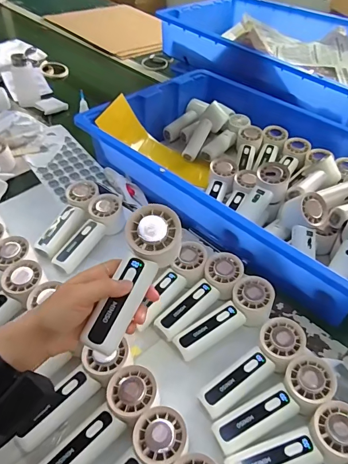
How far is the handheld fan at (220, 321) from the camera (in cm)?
50.8
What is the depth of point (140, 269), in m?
0.362
